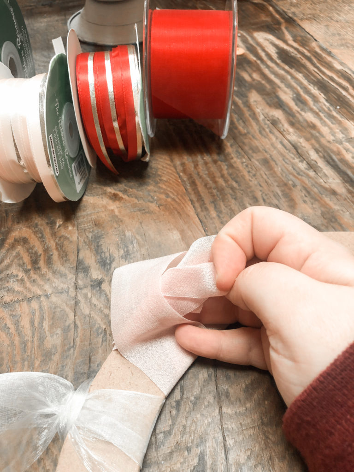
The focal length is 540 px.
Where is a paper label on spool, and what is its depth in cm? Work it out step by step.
Pixel: (64, 133)
Opposite edges: (54, 56), (74, 199)
Apparent size = sqrt((74 - 54)^2 + (199 - 56)^2) = 144 px
Physical size ≈ 7.7 cm
Depth = focal length * physical size / apparent size = 540 * 7.7 / 144 = 28.9 cm
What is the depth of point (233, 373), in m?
0.235
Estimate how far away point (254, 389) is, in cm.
23.0
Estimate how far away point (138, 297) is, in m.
0.237
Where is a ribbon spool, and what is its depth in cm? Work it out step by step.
Pixel: (112, 103)
Opposite edges: (105, 51), (116, 173)
Apparent size = sqrt((116 - 105)^2 + (173 - 51)^2) = 122 px
Physical size ≈ 6.7 cm
Depth = focal length * physical size / apparent size = 540 * 6.7 / 122 = 29.7 cm
